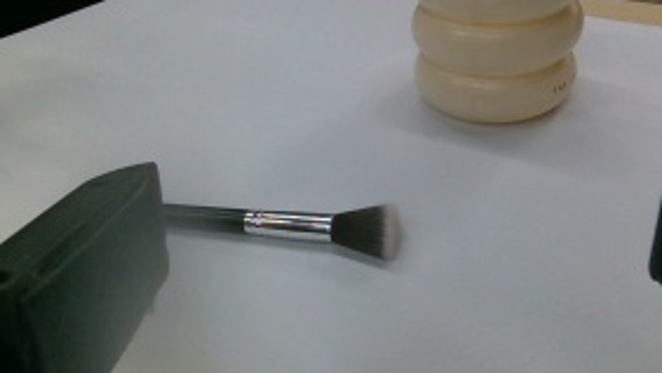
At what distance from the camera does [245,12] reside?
1.714ft

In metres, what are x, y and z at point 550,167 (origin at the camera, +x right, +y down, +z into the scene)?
(0.118, -0.010, 0.268)

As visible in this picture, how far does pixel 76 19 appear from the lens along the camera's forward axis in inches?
22.96

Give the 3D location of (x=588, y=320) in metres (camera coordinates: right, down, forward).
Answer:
(0.100, 0.052, 0.196)

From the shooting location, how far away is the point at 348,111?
1.126 ft

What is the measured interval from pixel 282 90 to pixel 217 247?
159 mm

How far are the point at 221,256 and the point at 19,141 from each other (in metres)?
0.22

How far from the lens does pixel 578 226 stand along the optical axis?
23.4 centimetres

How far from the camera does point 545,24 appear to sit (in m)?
0.26

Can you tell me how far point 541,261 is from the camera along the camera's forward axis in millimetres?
222

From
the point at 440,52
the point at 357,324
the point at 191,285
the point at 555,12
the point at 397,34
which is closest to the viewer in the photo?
the point at 357,324

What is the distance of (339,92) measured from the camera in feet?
1.20

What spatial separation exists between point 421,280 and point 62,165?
0.822 feet

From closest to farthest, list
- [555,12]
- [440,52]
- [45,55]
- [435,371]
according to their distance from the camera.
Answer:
[435,371] → [555,12] → [440,52] → [45,55]

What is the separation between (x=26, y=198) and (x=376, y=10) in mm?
330

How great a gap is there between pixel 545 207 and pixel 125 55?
39.9 centimetres

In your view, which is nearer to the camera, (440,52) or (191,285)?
(191,285)

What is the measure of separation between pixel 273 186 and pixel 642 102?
0.760 feet

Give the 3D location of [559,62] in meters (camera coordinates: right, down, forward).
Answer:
(0.134, -0.072, 0.285)

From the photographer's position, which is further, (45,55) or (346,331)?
(45,55)

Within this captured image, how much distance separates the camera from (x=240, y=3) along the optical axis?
55.2 centimetres

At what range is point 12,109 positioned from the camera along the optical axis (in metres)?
0.42

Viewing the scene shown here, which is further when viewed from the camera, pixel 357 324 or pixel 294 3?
pixel 294 3
